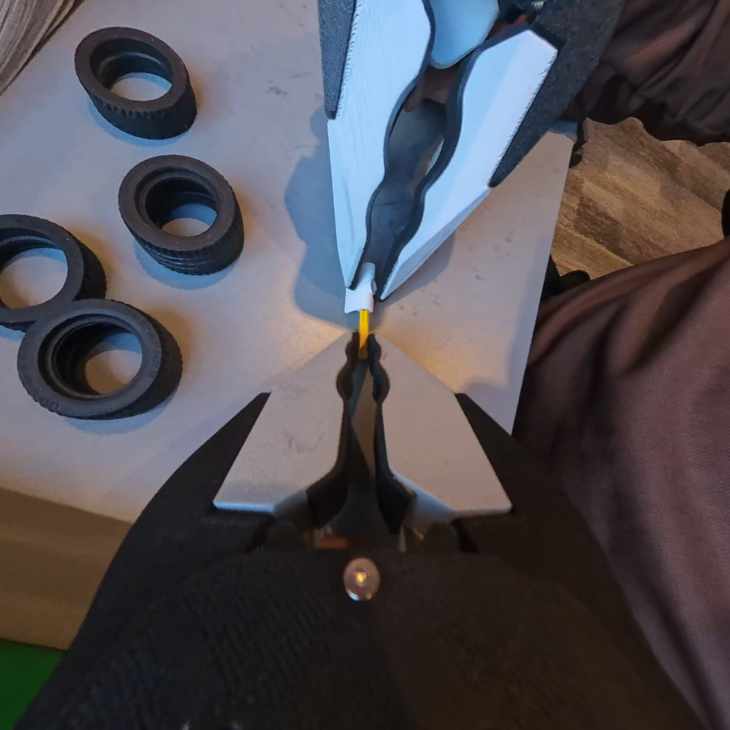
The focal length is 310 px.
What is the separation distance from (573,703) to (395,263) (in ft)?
0.428

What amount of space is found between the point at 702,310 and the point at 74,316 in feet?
0.866

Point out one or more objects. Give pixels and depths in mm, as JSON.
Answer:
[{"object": "thin yellow plastic axle rod", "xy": [363, 322], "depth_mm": 147}, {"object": "pale grey tabletop", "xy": [245, 324], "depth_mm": 142}]

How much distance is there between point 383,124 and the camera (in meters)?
0.109

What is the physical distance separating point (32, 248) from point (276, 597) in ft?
0.542

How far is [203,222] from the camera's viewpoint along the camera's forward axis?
14.4cm

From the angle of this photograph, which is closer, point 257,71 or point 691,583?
point 691,583

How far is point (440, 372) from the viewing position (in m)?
0.165

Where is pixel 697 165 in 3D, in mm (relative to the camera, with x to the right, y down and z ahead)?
(1499, -898, 1382)

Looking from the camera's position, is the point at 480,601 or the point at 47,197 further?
the point at 47,197

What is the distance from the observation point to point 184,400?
0.131 meters

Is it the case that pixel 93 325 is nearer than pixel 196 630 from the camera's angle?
No

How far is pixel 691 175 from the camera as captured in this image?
136.3 cm

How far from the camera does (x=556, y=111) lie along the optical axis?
10.7 cm

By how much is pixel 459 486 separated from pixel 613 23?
147 millimetres

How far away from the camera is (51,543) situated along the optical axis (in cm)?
11.3

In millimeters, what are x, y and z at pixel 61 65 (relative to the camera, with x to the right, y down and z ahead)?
(-137, -135, 138)

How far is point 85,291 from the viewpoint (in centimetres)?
11.7
